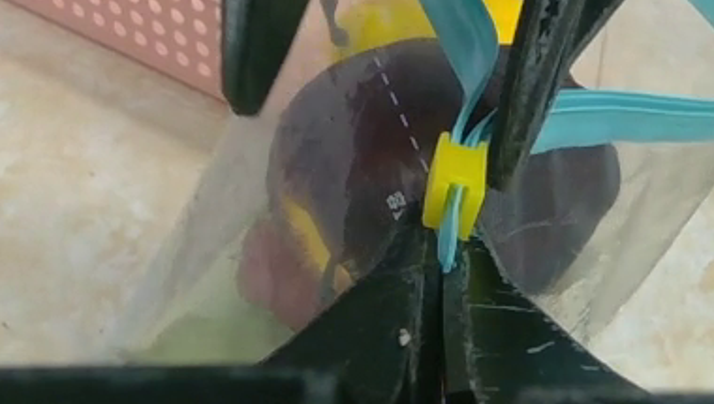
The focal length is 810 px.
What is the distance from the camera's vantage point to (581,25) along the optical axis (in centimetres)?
14.0

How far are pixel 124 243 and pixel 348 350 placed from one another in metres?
0.35

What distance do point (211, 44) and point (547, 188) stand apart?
30.2 centimetres

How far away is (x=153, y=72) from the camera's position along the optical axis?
0.49m

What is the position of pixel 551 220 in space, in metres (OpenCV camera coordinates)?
(0.042, 0.004, 0.174)

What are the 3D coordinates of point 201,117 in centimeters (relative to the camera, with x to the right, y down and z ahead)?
(-8.7, -4.9, 47.0)

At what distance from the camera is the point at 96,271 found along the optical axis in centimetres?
40.2

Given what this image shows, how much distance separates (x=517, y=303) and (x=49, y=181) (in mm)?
380

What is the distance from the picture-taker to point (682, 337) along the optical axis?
401 millimetres

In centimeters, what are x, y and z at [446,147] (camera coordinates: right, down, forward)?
(1.4, -0.9, 12.7)

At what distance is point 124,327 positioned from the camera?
0.39 meters

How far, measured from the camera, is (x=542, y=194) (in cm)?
17.2

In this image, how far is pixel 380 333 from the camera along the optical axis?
9.0cm

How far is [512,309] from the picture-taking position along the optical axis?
3.76 inches

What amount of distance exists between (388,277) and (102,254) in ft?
1.07

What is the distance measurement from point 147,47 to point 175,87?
0.03 meters

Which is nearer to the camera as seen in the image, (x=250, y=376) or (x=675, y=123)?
(x=250, y=376)

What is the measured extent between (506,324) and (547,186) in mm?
87

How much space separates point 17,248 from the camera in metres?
0.41
